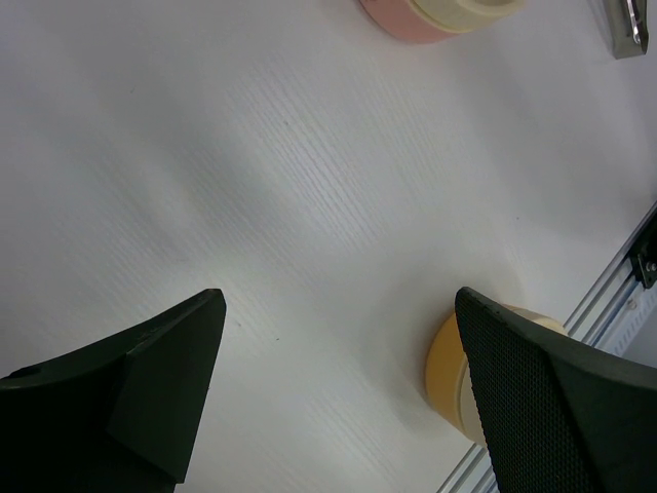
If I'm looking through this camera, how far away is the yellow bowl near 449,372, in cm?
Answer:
31.5 cm from the camera.
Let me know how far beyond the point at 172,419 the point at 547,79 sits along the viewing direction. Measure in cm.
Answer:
It's 25.6 cm farther away.
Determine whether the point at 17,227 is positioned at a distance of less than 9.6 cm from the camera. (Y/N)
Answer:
N.
